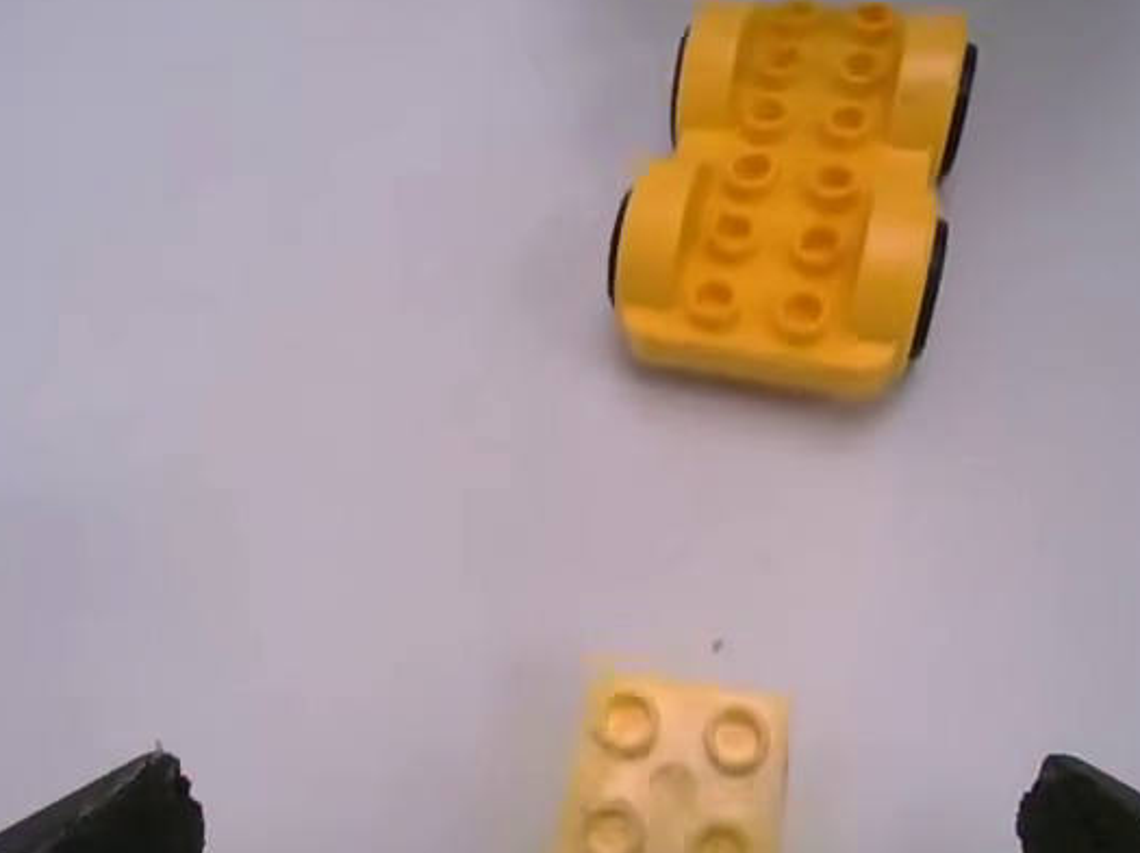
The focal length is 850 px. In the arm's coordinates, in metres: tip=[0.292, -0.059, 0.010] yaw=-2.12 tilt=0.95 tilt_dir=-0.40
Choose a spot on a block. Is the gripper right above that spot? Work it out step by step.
Block: pixel (669, 834)
Spot straight below the gripper: (644, 830)
Error right in the image ≈ 0.004 m
Error up in the image ≈ 0.000 m
Image right, in the arm's axes = (cos(yaw), sin(yaw)) = (cos(-2.12), sin(-2.12)) = (-0.522, -0.853)
Image up, in the arm's axes = (-sin(yaw), cos(yaw)) = (0.853, -0.522)
Move = error right * image right + error up * image up = 0.004 * (-0.522, -0.853) + 0.000 * (0.853, -0.522) = (-0.002, -0.003) m
New position = tip + move = (0.292, -0.059) + (-0.002, -0.003) = (0.290, -0.062) m
Distance to move = sqrt((-0.002)^2 + (-0.003)^2) = 0.004 m
Lined up (within 0.02 m)? 0.004 < 0.02, so yes
